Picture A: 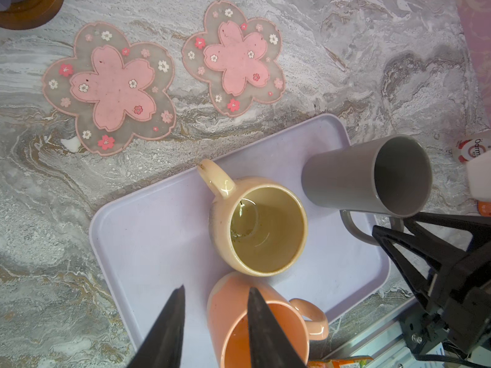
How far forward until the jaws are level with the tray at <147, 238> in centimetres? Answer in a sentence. The along-axis distance from the fingertips to the tray at <147, 238> works out to 14.1 centimeters.
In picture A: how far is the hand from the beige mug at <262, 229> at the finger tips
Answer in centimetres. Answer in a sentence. Measured from the fingertips, the beige mug at <262, 229> is 17.9 centimeters away.
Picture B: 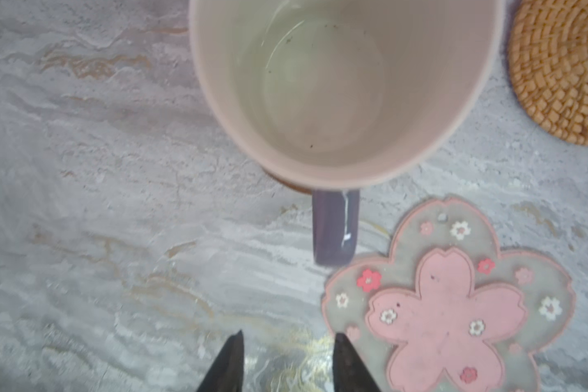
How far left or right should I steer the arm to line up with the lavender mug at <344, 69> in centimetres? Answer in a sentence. The sideways correction needed to align the end effector with the lavender mug at <344, 69> is 3.5 centimeters to the right.
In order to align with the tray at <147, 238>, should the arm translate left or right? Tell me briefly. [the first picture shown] The tray at <147, 238> lies to the gripper's left.
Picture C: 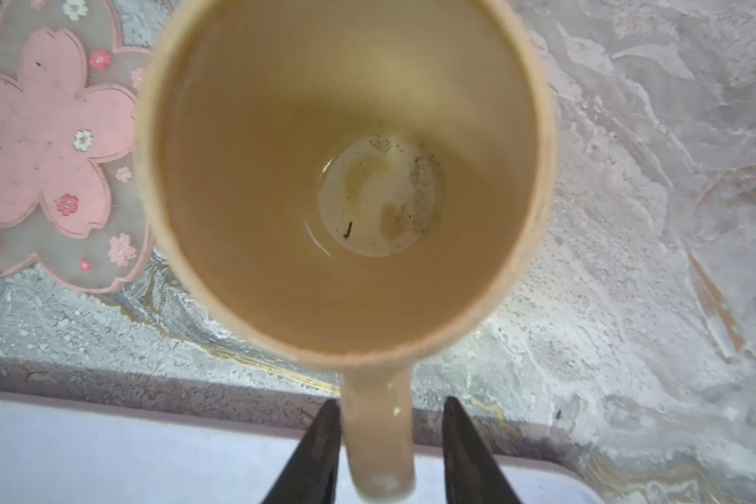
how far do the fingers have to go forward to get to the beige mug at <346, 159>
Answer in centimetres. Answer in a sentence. For the fingertips to be even with the beige mug at <346, 159>, the arm must advance 7.7 centimeters.
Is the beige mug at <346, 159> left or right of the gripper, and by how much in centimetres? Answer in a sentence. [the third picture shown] Laterally, the beige mug at <346, 159> lies away from the gripper tips by 1.7 centimeters to the left.
